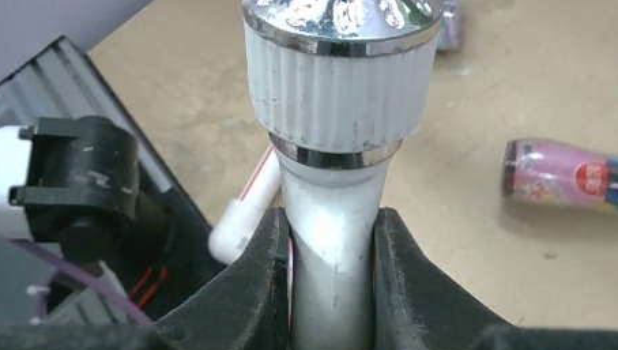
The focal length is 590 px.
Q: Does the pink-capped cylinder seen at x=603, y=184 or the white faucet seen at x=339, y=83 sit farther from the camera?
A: The pink-capped cylinder.
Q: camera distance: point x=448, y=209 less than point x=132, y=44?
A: Yes.
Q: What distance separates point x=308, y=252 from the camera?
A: 0.11m.
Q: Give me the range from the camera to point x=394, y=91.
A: 0.11m.
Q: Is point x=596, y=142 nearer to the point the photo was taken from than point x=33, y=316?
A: Yes.
